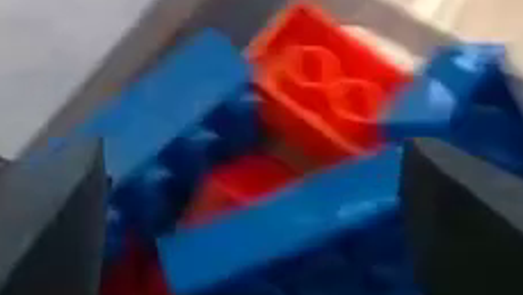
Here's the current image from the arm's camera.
**Question:** With a gradient filter shading the upper part of the frame, which of the long blue block near [286, 273] or the small blue block near [455, 106] receives heavier shading?
**Answer:** The small blue block

**Question:** Which side of the long blue block near [286, 273] needs a block so the small blue block near [455, 106] can't slide sideways into it, right or left, from the camera's view?
**Answer:** Right

**Question:** If every pixel's x is replaced by image width minus x, does the long blue block near [286, 273] then sit to the left or right of the small blue block near [455, 106]?
**Answer:** Right

